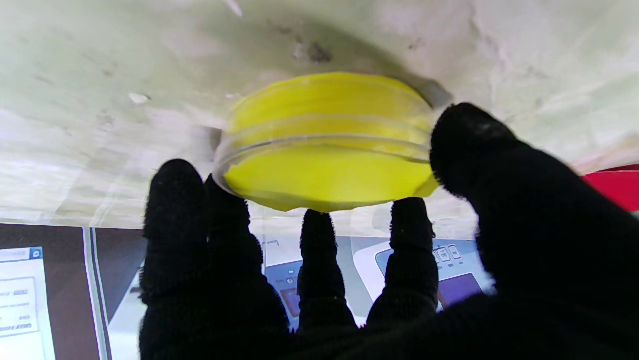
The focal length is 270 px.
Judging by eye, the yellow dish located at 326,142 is 74 mm from the camera.
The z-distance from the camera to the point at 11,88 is 77 mm.
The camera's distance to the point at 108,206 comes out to 202 mm.
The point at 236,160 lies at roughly 90 mm from the camera.
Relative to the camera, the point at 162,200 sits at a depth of 86 mm.
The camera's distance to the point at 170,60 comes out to 71 mm.
